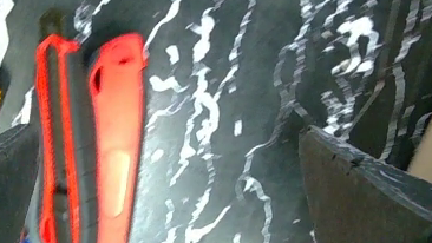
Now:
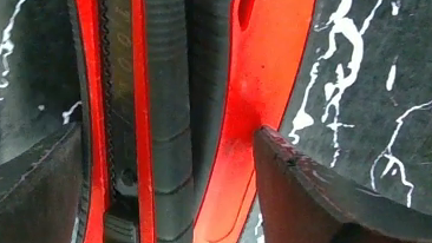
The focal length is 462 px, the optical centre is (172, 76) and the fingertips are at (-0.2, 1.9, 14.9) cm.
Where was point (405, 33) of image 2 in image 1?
[240, 102]
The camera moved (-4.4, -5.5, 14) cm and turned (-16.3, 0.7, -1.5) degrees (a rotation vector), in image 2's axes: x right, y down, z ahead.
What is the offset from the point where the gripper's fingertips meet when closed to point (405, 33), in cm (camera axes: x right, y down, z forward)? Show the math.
Match in image 1: (240, 102)
Lens distortion: small
With the camera's turn undone = (240, 102) rotated by (16.3, -0.7, 1.5) degrees = (237, -29)
Disparity in x = 237 - 405 = -168 px
Pixels from centre = 237 - 172 = 65 px
Depth = (focal length × move right - pixels from centre × move ahead) / disparity = (462 × (-4.4) - 65 × 14) / (-168) = (-2032.8 - 910) / (-168) = -2942.8 / (-168) = 17.5 cm
Right of the camera = (x - centre x) × depth / focal length = (405 - 172) × 17.5 / 462 = 8.8 cm
Down from the camera = (y - centre y) × depth / focal length = (33 - 76) × 17.5 / 462 = -1.6 cm
Offset = (right, down, depth) - fingertips = (8.8, -1.6, 17.5) - (-0.2, 1.9, 14.9) = (9.0, -3.5, 2.6) cm
Between the fingers? no
